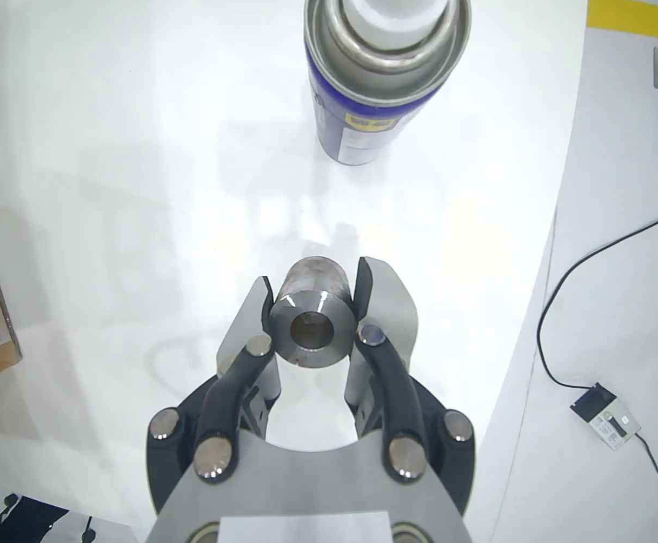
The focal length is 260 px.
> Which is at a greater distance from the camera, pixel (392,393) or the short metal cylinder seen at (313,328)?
short metal cylinder seen at (313,328)
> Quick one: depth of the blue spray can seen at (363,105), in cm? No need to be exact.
7
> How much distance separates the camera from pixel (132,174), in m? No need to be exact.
0.16
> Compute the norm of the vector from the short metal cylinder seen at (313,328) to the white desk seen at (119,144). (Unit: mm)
172
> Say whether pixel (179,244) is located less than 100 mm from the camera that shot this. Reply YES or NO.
NO
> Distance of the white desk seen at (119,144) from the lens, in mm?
156
